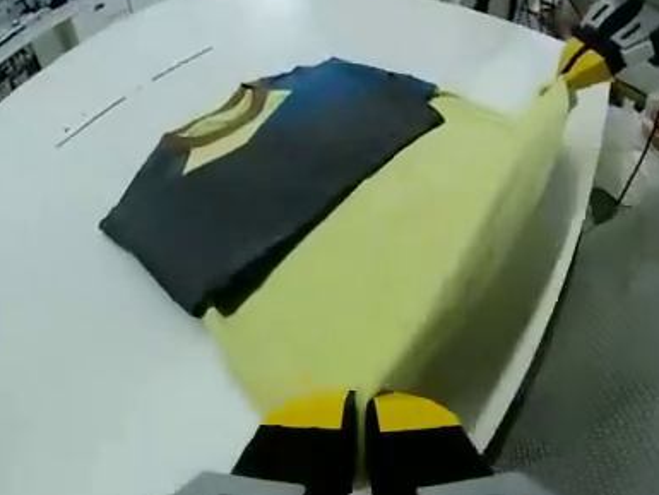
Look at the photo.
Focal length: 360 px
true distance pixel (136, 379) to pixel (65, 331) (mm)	85
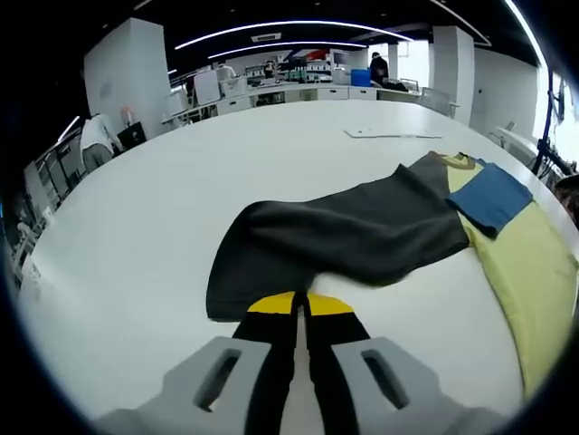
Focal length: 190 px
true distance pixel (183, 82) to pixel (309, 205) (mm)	6253
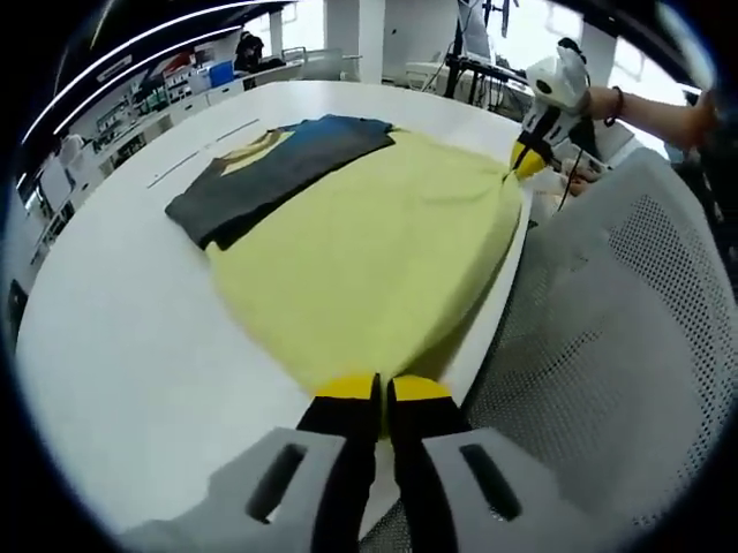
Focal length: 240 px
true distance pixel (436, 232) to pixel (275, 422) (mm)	180
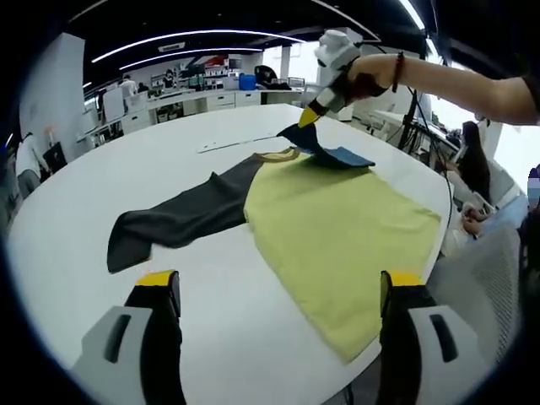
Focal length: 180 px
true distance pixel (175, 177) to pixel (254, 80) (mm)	2557
